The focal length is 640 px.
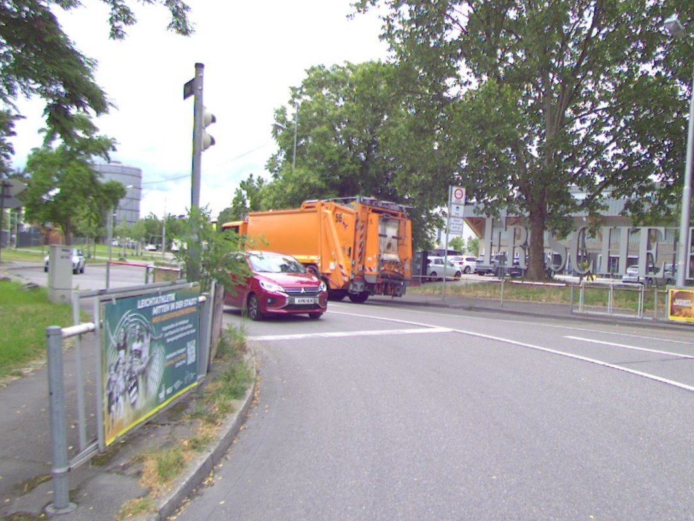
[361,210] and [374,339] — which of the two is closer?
[374,339]

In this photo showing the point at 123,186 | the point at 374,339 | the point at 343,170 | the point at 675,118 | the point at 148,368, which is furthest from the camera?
the point at 123,186

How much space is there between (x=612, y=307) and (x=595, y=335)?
23.7 ft

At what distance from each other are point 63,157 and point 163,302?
58.8 m

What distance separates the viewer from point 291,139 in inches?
1523

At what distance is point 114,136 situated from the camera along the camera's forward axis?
62.0 meters

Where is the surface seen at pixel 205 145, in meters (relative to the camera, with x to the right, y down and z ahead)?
(-1.78, -1.40, 8.27)

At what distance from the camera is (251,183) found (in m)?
49.3

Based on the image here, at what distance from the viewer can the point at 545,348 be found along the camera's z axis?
10136 millimetres

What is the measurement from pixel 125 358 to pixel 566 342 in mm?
8402

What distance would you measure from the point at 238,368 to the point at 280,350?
9.29 ft

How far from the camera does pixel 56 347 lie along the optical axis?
359cm

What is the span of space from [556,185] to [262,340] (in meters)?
21.7

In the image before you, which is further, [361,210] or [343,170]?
[343,170]

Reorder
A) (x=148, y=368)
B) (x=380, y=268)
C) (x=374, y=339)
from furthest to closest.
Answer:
(x=380, y=268)
(x=374, y=339)
(x=148, y=368)

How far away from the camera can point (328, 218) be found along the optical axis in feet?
72.7

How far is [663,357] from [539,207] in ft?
65.7

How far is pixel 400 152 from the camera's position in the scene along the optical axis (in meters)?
26.2

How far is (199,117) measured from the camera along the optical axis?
7999 millimetres

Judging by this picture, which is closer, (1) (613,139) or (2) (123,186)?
(1) (613,139)

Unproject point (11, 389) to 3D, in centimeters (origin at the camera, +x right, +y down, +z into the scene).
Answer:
(-302, 113, 598)

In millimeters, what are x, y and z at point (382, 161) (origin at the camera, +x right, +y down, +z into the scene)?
(2077, -5397, 36754)

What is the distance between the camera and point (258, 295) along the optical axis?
13.7 meters
